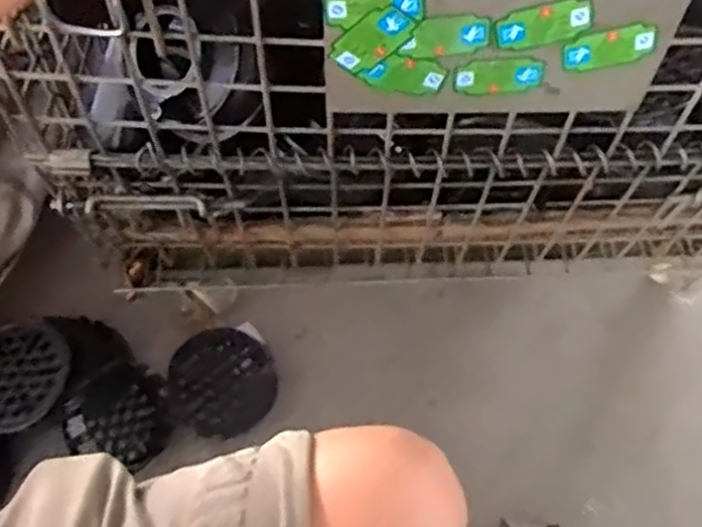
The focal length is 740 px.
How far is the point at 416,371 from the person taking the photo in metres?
0.978

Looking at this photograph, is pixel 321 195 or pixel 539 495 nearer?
pixel 321 195

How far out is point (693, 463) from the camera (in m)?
0.917

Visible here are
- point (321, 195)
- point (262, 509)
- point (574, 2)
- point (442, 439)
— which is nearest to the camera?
point (262, 509)

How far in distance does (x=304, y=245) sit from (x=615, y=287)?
462 mm

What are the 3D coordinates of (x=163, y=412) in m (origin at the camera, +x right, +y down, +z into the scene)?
(-0.226, 0.180, 0.913)

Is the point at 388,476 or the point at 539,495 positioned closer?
the point at 388,476

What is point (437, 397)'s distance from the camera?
96.8 cm

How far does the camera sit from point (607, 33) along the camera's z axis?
1.699 ft

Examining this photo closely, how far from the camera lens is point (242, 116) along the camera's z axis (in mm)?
618

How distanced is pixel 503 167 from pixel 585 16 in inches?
6.89

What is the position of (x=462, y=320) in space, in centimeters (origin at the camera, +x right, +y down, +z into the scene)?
(15.3, 7.8, 100.6)

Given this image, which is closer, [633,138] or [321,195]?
[633,138]

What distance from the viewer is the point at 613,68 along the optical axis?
1.790ft

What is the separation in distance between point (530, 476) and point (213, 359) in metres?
0.417

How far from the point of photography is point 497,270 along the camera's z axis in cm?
88.8

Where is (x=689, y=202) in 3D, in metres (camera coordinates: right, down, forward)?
(0.343, -0.062, 0.731)

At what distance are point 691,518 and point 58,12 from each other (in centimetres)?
86.9

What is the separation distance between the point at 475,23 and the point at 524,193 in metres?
0.260

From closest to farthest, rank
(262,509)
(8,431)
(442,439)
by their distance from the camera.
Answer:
(262,509), (8,431), (442,439)

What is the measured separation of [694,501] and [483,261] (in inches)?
15.52

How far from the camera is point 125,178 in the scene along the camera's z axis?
687mm

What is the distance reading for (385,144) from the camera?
62.6 cm
